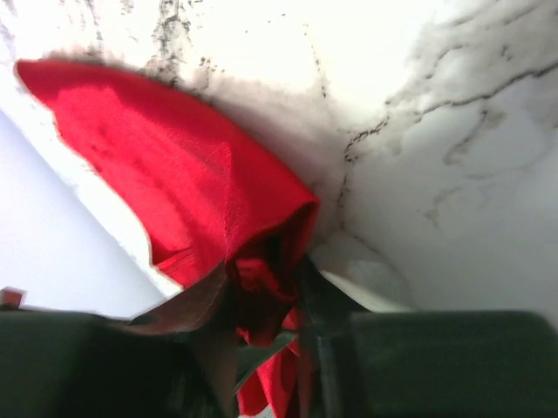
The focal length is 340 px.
1. I'm trying to figure out how much farther back point (500, 174) is than point (391, 406). Any idea, in centimeters?
3.8
2. I'm trying to figure out how much farther back point (150, 208) is than point (350, 133). Any idea, in centimeters?
13.6
3. I'm trying to figure out how much farther back point (277, 352) is than point (271, 109). Any idea, in centimeters?
6.2
4. How far is it from point (391, 406) over to point (500, 174), in centimeters?
5.6
